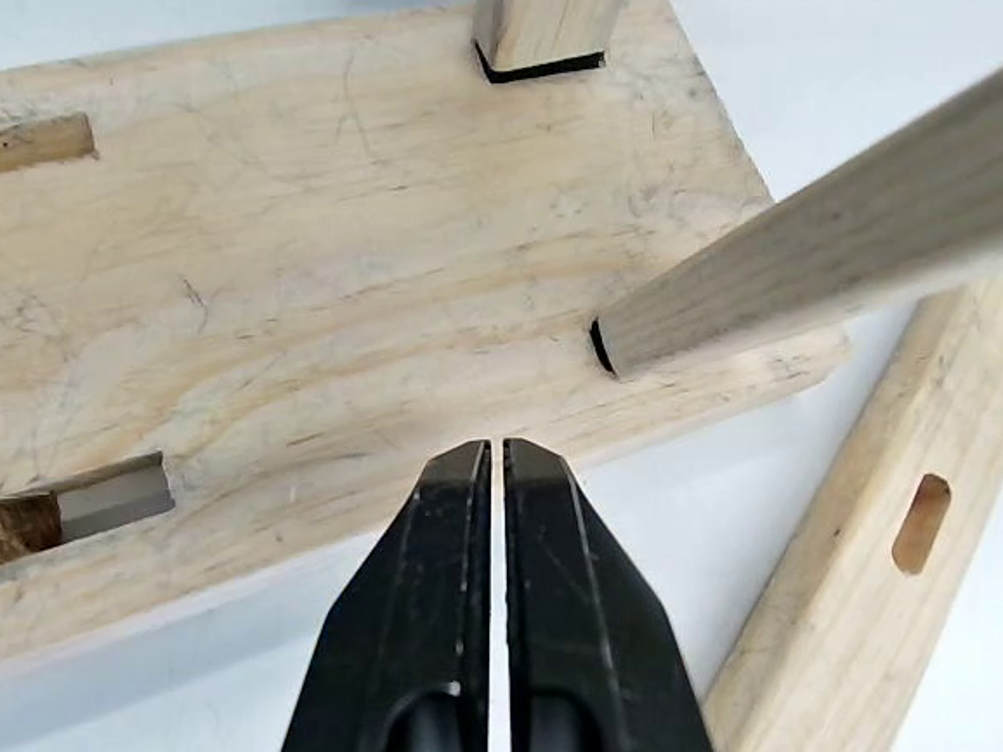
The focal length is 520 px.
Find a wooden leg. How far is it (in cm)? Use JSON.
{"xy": [537, 21], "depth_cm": 13.5}
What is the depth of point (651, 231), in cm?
14.2
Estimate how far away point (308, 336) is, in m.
0.121
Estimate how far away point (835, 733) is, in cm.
13.5
